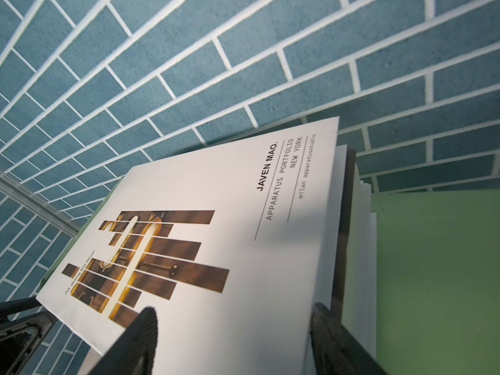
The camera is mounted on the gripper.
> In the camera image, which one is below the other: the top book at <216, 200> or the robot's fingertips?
the robot's fingertips
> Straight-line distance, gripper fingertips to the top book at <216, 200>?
95 mm
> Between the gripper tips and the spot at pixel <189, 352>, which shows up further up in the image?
the gripper tips
